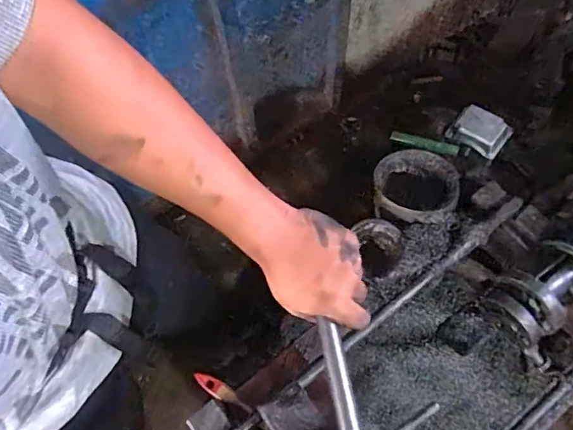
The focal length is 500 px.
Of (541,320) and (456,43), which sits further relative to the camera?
(456,43)

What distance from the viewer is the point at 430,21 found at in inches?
59.01

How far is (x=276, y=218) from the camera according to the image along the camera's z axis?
41.6 centimetres

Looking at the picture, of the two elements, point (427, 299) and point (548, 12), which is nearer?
point (427, 299)

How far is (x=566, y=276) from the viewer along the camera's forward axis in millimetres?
590

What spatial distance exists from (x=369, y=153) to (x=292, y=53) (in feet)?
1.629

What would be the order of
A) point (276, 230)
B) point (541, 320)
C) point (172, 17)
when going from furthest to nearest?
point (172, 17) > point (541, 320) > point (276, 230)

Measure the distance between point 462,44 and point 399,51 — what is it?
208mm

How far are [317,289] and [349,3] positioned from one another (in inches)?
37.34

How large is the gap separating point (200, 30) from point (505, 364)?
947 mm

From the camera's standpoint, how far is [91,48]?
321 mm

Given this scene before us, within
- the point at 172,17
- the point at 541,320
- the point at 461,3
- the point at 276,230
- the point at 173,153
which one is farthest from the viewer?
the point at 461,3

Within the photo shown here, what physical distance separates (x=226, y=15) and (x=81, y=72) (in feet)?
2.555

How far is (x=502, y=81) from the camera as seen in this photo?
4.984ft

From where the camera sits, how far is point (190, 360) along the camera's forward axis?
1.081m

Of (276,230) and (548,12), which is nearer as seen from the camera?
(276,230)

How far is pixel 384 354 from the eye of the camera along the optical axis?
105.4cm

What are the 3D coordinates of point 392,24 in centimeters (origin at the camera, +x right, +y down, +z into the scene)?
(29.4, -52.8, 138.8)

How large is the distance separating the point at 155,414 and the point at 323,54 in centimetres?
99.7

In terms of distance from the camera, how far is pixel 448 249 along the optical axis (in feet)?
2.134

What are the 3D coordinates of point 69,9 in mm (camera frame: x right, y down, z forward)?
(-133, -125, 315)

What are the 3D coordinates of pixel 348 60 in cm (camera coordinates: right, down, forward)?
(17.9, -44.0, 143.1)

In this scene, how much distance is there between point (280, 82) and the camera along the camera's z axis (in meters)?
1.266
